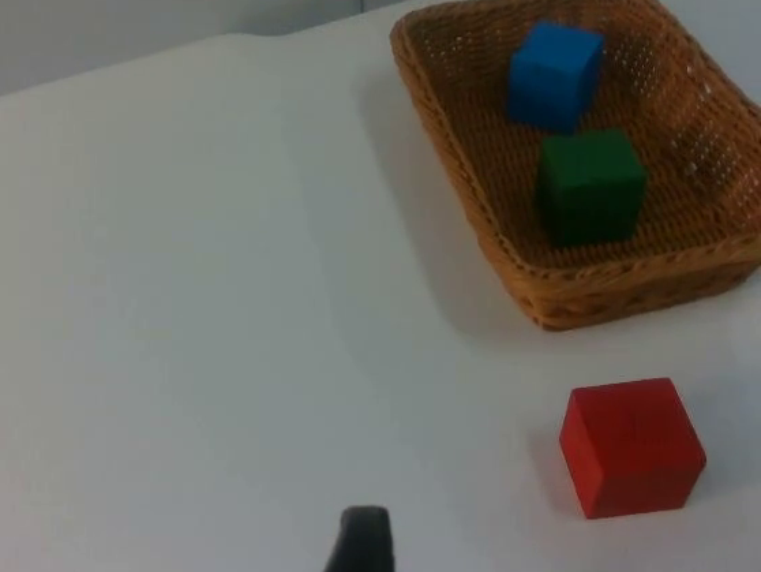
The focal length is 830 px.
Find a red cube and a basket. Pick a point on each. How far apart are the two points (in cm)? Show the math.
Red cube: pixel (630, 445), depth ~ 39.6 cm
Basket: pixel (475, 195), depth ~ 49.0 cm
Difference across the image ~ 14.5 cm
Depth difference = 49.0 - 39.6 = 9.4 cm
Distance = sqrt(difference across the image**2 + depth difference**2) = sqrt(14.5**2 + 9.4**2) = 17.3 cm
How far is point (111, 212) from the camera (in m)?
0.599
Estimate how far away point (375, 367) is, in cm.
49.4
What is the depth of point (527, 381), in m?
0.481
